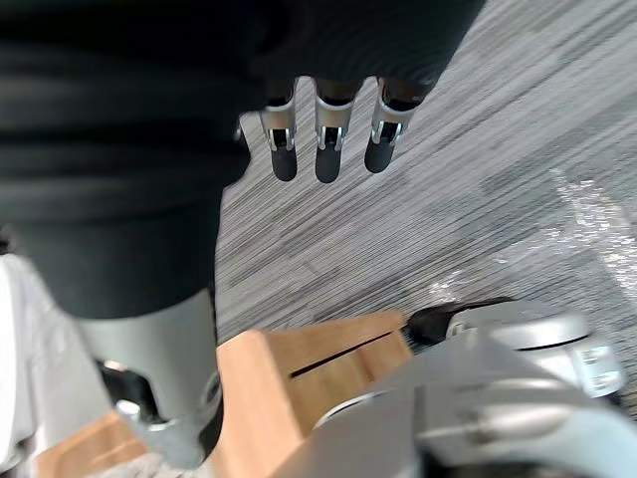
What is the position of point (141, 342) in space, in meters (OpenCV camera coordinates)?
(-0.037, 0.020, 0.066)

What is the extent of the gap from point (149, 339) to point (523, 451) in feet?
0.341

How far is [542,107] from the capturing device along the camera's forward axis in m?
0.565

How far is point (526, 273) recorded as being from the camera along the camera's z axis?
552mm

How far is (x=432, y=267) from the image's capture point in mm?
622

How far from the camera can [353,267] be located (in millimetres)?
698

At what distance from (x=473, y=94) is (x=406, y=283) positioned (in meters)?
0.415

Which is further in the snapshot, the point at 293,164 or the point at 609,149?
the point at 609,149

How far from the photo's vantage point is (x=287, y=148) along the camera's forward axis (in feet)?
0.556

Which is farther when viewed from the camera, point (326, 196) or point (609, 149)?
point (326, 196)

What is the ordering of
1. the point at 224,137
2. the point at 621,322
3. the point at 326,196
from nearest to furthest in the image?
the point at 224,137
the point at 621,322
the point at 326,196

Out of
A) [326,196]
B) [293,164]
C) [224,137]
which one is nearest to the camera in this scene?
[224,137]

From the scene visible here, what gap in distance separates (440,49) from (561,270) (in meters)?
0.632

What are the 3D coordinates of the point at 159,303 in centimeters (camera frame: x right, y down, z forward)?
(-3.2, 1.1, 6.4)

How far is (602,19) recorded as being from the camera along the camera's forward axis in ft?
1.746

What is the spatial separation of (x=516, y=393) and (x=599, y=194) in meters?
0.615

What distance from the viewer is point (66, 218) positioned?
4.9 cm

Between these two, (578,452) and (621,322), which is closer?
(578,452)

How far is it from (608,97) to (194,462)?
787mm

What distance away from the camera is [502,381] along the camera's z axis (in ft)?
0.377

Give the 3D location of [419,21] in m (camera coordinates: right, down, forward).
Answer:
(0.020, -0.042, 0.055)

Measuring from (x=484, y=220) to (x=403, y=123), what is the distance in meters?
0.536

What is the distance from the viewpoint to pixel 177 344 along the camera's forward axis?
7.0 cm
